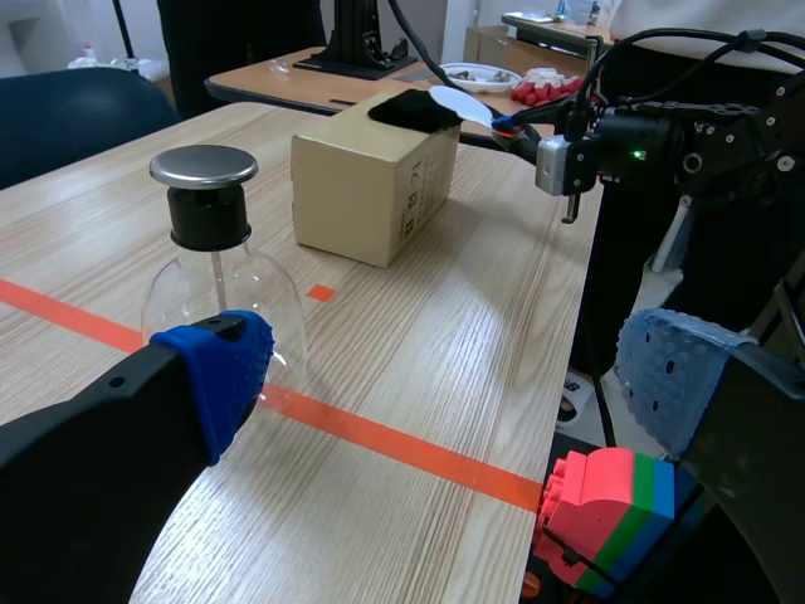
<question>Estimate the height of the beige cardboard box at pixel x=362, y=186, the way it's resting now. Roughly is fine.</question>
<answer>Its top is 10 centimetres up.</answer>
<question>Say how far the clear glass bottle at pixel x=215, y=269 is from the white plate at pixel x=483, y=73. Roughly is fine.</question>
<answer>approx 90 centimetres</answer>
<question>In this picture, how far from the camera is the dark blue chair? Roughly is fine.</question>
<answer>I'd estimate 61 centimetres.</answer>
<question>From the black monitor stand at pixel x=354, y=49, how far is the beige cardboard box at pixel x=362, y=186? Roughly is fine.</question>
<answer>That's roughly 77 centimetres.</answer>
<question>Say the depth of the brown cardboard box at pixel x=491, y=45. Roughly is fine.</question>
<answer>It's 215 centimetres away.</answer>
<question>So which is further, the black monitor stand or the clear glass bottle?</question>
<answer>The black monitor stand, it's more distant.</answer>
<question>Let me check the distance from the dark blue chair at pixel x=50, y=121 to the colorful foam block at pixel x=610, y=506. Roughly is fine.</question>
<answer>That's roughly 73 centimetres.</answer>
